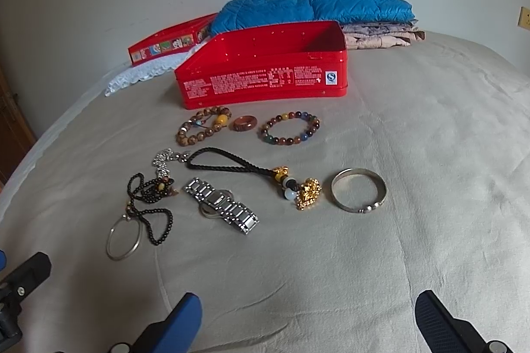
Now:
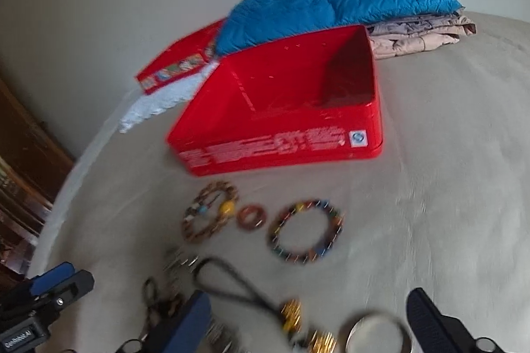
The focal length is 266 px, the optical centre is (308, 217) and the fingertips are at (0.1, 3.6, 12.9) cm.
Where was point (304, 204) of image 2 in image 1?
[288, 114]
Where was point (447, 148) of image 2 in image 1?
[395, 96]
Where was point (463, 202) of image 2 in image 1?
[409, 119]
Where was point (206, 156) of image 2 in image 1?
[206, 87]
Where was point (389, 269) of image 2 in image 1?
[357, 149]
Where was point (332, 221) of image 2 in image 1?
[311, 121]
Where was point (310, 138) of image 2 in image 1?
[295, 75]
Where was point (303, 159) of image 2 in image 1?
[286, 94]
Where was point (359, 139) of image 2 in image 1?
[332, 78]
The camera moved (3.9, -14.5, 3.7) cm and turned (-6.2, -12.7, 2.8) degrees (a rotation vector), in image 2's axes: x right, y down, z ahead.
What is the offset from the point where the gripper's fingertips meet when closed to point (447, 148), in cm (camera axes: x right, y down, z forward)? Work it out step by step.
Match in image 1: (395, 96)
Lens distortion: too large to triangulate
Depth ≈ 24.6 cm
Right of the camera ≈ 14.7 cm
Down from the camera ≈ -7.3 cm
From the fingertips = (right, down, depth) − fingertips = (14.7, -7.3, 24.6) − (0.1, 3.6, 12.9) = (14.6, -10.9, 11.7) cm
Would closing now pinch that exact spot? no
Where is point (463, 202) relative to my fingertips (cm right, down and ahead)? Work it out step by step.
Match in image 1: (409, 119)
Lens distortion: too large to triangulate
Depth ≈ 21.2 cm
Right of the camera ≈ 14.1 cm
Down from the camera ≈ -1.4 cm
From the fingertips = (right, down, depth) − fingertips = (14.1, -1.4, 21.2) − (0.1, 3.6, 12.9) = (14.0, -5.0, 8.3) cm
Would closing now pinch that exact spot? no
